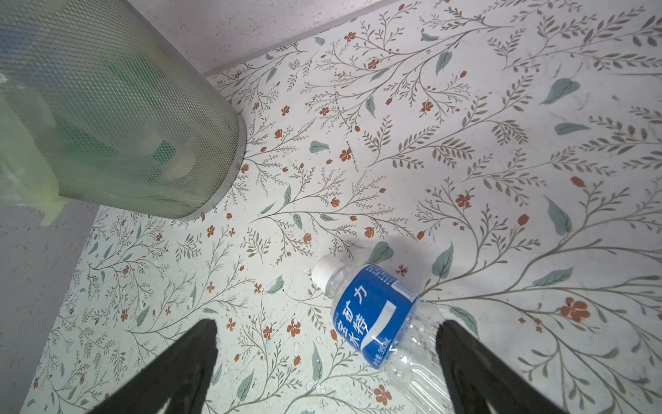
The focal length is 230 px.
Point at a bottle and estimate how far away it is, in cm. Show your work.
Location: (387, 325)
Edge pixels: (365, 358), (419, 302)
Apparent size = √((419 - 365)² + (358 - 302)²) = 78 px
Physical size ≈ 5.8 cm
Depth = focal length × physical size / apparent size = 230 × 5.8 / 78 = 17.1 cm
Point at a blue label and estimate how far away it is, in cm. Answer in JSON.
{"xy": [375, 304], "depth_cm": 17.4}
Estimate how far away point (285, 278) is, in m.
0.28
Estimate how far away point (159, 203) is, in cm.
32.2
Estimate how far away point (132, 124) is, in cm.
25.4
